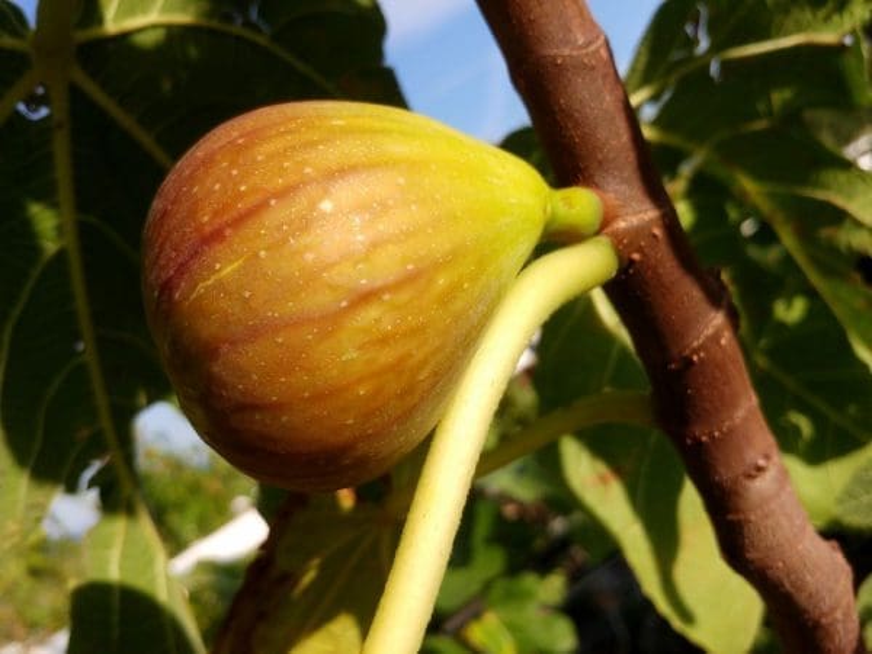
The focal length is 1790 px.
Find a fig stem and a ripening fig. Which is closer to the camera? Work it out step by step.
Fig stem: pixel (573, 214), depth ≈ 23.6 cm
Ripening fig: pixel (332, 281), depth ≈ 21.0 cm
Compare the depths: 21.0 < 23.6
Answer: ripening fig
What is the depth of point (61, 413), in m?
0.309
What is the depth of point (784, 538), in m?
0.261
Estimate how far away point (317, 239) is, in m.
0.211
